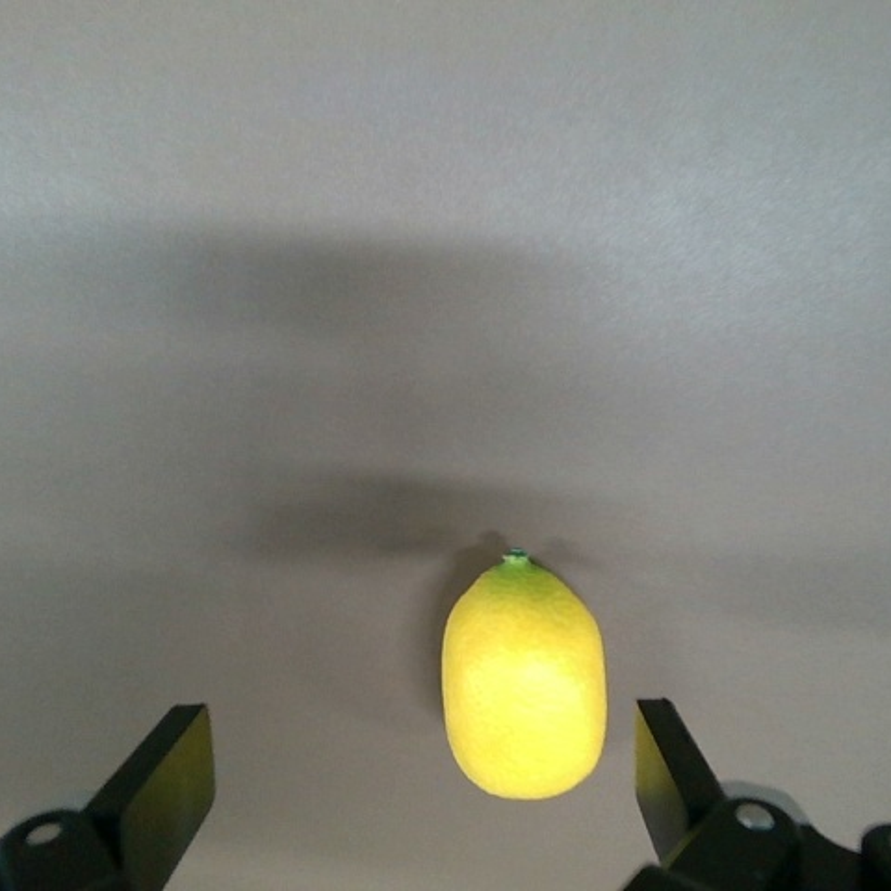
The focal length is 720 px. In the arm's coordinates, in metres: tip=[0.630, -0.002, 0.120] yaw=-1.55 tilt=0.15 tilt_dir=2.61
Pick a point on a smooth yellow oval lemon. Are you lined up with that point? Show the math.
Smooth yellow oval lemon: pixel (524, 650)
Spot straight below the gripper: (466, 525)
Gap right in the image ≈ 0.024 m
Gap up in the image ≈ -0.023 m
Image right, in the arm's axes = (cos(yaw), sin(yaw)) = (cos(-1.55), sin(-1.55)) = (0.021, -1.000)
Image up, in the arm's axes = (-sin(yaw), cos(yaw)) = (1.000, 0.021)
Move = gap right × image right + gap up × image up = 0.024 × (0.021, -1.000) + (-0.023) × (1.000, 0.021) = (-0.022, -0.024) m
Target = tip + move = (0.630, -0.002) + (-0.022, -0.024) = (0.608, -0.026) m
Distance to move = √((-0.022)² + (-0.024)²) = 0.033 m
Lined up (within 0.02 m)? 0.033 ≥ 0.02, so no
